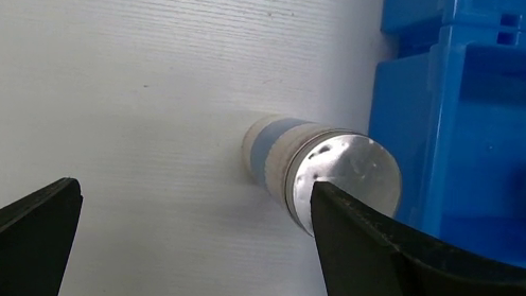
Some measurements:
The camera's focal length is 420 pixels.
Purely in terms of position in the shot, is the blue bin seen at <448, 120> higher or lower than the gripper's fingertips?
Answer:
higher
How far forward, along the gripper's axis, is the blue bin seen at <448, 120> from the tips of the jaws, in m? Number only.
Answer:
0.085
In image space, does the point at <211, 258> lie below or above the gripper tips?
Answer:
below
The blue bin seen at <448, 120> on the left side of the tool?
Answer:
no
